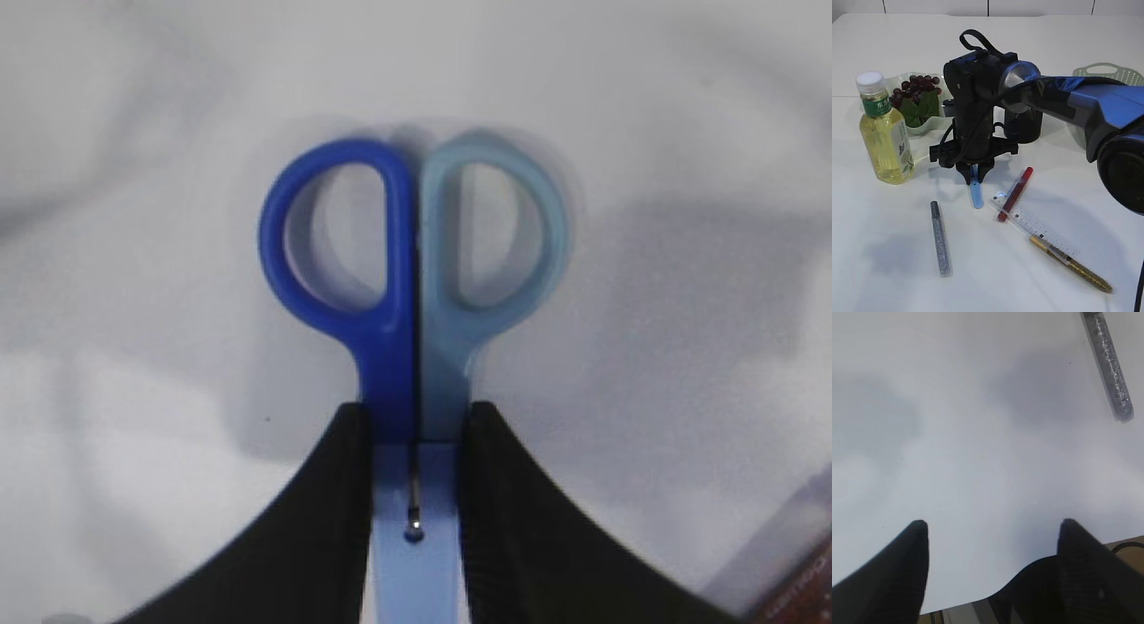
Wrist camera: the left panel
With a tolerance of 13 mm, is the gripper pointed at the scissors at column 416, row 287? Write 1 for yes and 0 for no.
0
